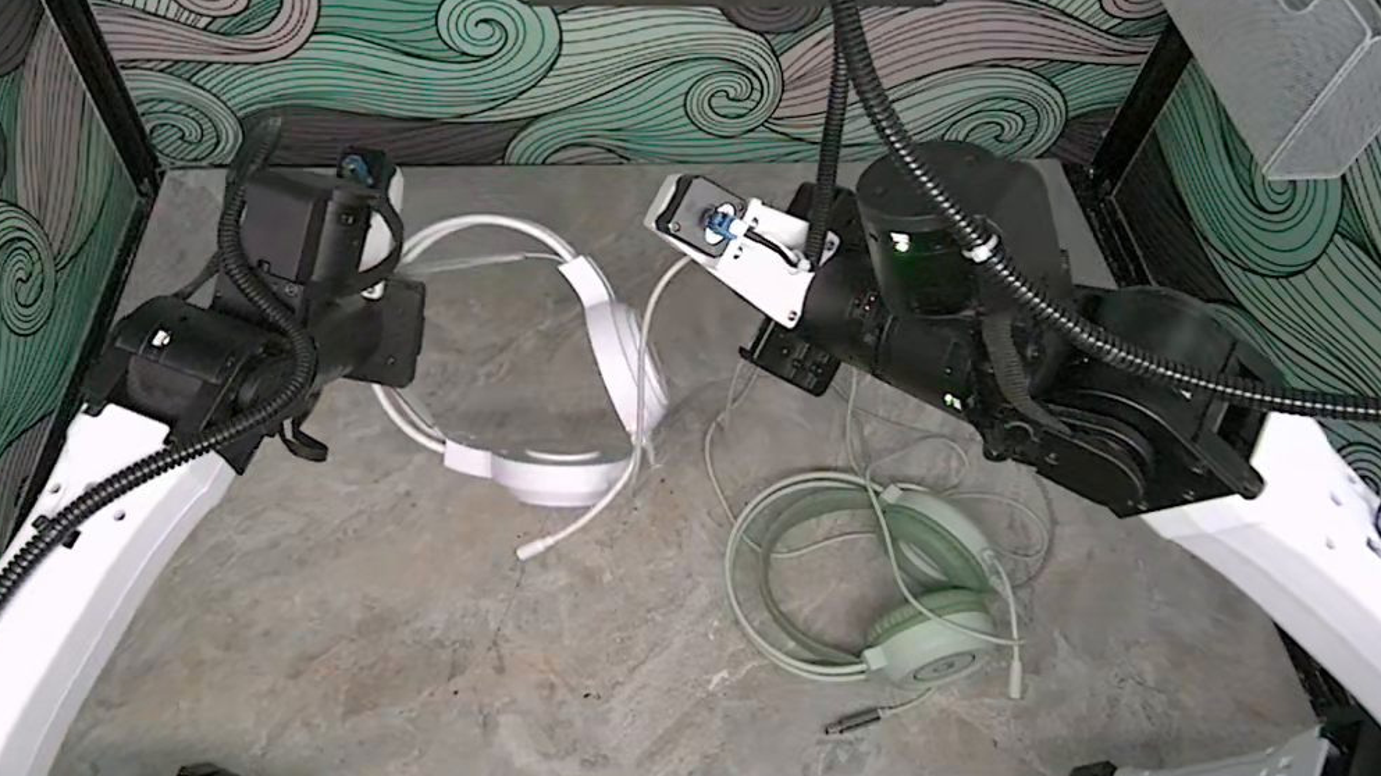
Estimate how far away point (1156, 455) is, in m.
0.382
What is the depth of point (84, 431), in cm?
45.5
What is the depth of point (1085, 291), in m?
0.445
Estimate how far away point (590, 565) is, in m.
0.919
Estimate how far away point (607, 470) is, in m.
0.663
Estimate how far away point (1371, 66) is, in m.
0.760
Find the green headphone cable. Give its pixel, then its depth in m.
(743, 538), 0.931 m
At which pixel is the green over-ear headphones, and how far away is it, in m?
(938, 632), 0.786 m
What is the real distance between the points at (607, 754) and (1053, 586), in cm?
42.8
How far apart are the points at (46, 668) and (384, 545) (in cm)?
54.1
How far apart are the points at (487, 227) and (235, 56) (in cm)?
61.1
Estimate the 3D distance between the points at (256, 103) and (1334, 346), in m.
1.142
